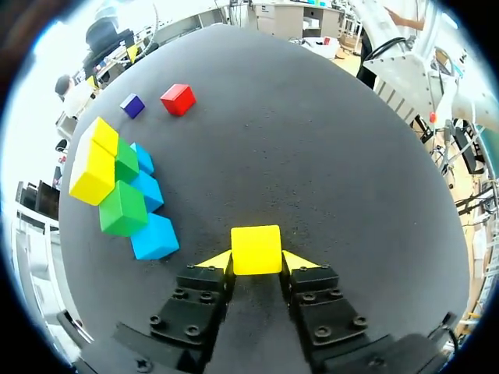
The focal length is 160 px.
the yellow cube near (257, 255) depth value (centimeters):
9.4
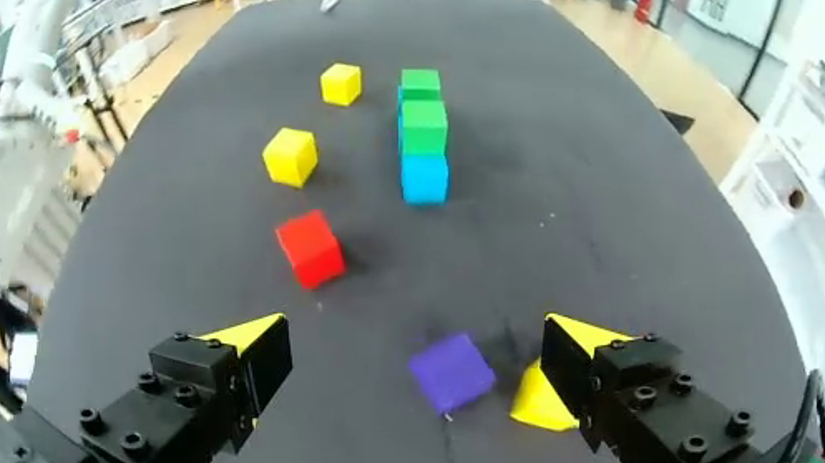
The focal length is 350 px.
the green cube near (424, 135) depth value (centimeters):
23.4
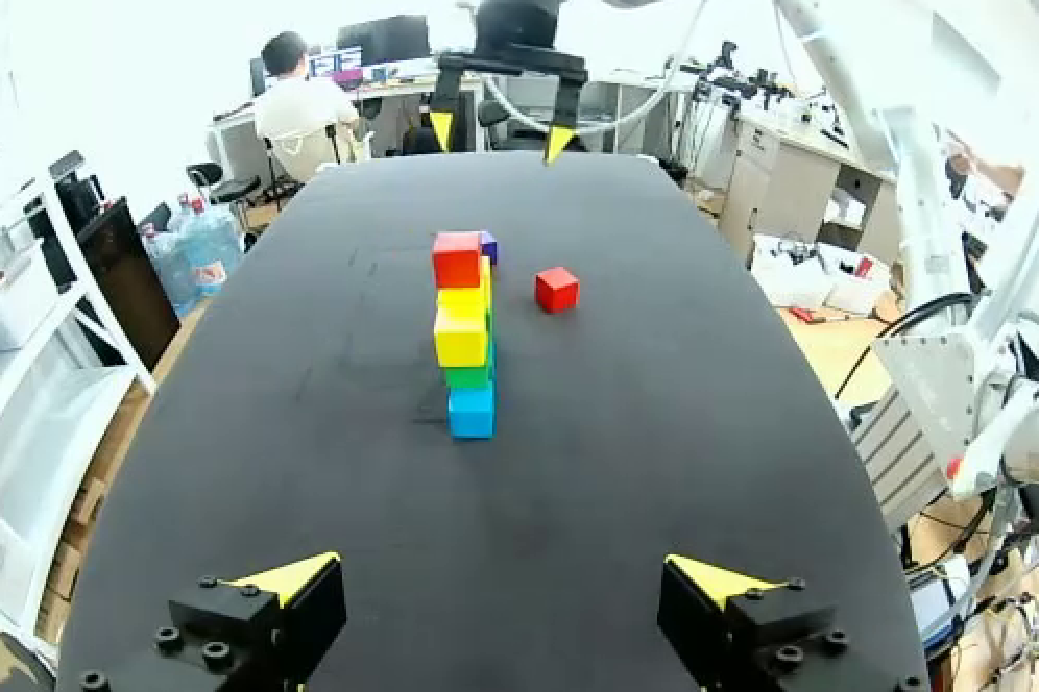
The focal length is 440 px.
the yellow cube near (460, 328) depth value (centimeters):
27.3
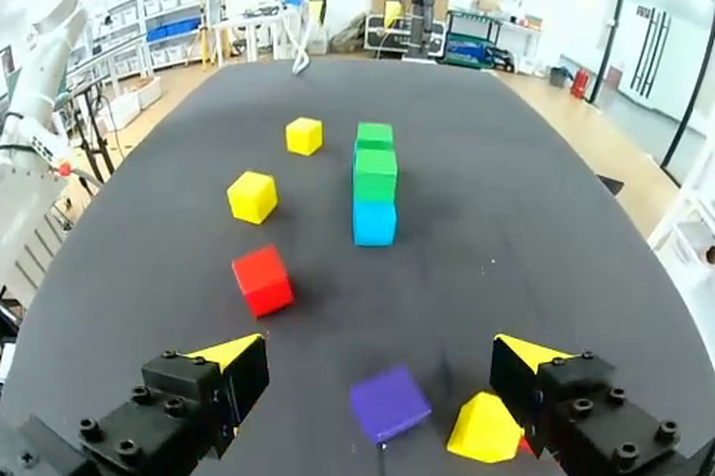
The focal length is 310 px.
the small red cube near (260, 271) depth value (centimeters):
18.1
